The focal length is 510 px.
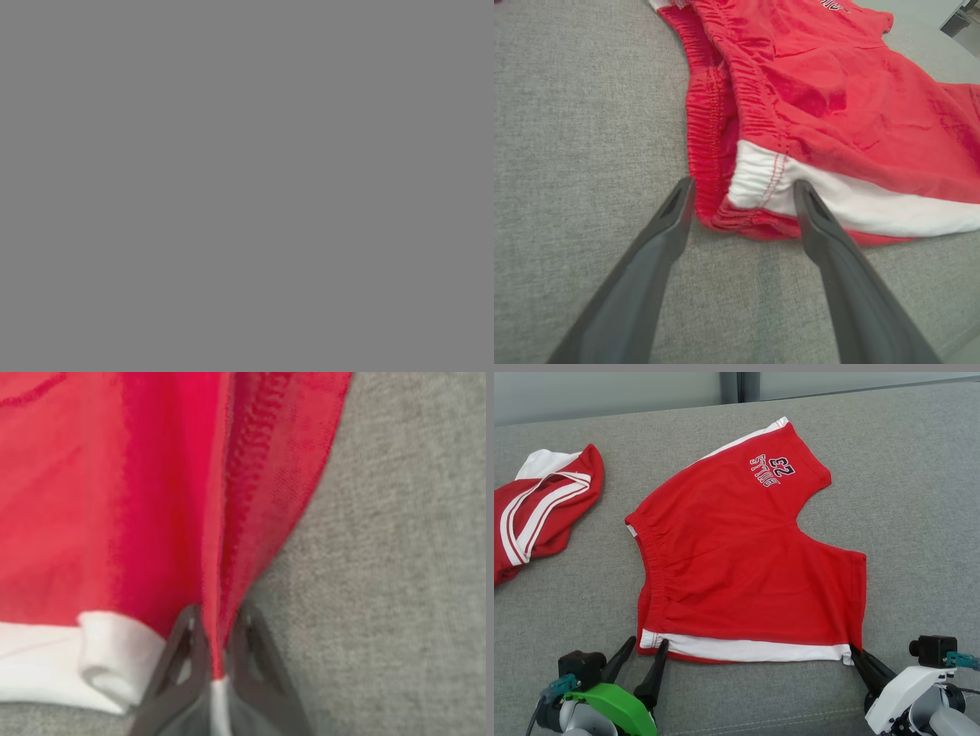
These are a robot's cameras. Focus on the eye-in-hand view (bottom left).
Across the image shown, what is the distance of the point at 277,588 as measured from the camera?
0.095 m

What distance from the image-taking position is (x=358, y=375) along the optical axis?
9.9 centimetres

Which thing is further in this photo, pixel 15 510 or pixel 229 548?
pixel 15 510

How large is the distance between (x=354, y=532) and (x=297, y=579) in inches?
0.51

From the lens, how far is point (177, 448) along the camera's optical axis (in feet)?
0.362

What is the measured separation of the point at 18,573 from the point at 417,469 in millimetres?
88

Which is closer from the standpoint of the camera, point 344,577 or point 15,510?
point 344,577

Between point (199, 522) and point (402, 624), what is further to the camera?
point (199, 522)

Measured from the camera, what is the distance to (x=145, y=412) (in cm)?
11.0

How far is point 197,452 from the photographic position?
0.111 m

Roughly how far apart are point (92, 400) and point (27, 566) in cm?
4.1

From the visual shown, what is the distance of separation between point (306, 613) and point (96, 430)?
0.061 metres

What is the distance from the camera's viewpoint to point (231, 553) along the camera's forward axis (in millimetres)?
96

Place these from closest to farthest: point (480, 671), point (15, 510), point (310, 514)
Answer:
point (480, 671) → point (310, 514) → point (15, 510)

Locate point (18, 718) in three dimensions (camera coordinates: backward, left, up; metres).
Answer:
(-0.115, 0.052, -0.039)

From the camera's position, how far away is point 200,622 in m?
0.092

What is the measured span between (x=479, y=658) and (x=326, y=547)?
30 millimetres

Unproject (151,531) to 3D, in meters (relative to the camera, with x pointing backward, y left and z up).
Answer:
(-0.102, 0.018, 0.004)

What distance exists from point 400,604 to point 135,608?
0.047m

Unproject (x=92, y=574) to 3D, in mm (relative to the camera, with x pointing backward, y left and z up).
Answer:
(-101, 30, -4)

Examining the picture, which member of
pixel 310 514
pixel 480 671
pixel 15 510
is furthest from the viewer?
pixel 15 510

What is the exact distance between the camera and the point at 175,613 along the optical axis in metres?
0.098

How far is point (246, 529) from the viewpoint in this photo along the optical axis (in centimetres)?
9.8
